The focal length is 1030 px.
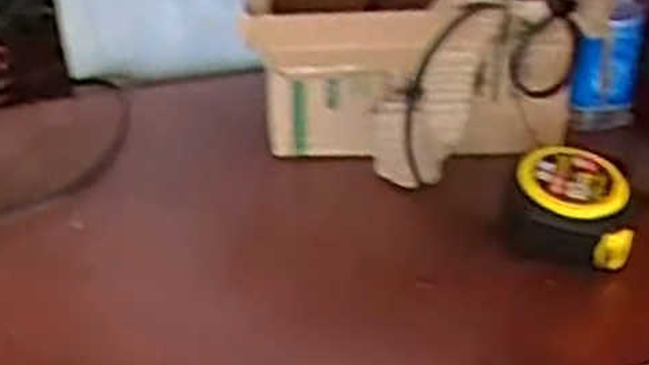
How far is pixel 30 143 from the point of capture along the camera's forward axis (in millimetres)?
807

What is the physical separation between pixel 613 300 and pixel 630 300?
1.1 centimetres

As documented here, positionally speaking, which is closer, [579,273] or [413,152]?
[579,273]

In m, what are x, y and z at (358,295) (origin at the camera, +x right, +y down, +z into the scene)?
(0.021, 0.070, 0.647)

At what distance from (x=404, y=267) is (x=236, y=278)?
0.107 m

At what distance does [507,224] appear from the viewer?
0.677 metres

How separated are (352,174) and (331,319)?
0.166 metres

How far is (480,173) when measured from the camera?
2.450 feet

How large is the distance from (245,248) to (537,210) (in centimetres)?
19.0

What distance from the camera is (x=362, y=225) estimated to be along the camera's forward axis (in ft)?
2.291

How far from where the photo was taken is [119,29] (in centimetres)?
90.8

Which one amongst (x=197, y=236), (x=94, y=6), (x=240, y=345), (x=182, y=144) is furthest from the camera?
(x=94, y=6)

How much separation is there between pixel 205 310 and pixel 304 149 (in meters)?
0.189

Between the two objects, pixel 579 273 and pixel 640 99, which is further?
pixel 640 99

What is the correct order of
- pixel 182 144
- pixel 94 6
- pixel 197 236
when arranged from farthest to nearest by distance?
pixel 94 6
pixel 182 144
pixel 197 236

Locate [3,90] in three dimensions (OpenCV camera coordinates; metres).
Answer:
(-0.587, -0.169, 1.882)

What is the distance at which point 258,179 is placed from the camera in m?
0.755

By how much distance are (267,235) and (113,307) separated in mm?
111

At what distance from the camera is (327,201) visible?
72.6cm

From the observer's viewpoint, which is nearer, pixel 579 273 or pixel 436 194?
pixel 579 273

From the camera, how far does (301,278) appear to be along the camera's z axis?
2.137ft

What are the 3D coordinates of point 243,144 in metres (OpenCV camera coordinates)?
(-0.062, -0.029, 0.783)

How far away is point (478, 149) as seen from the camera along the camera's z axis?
2.517 ft
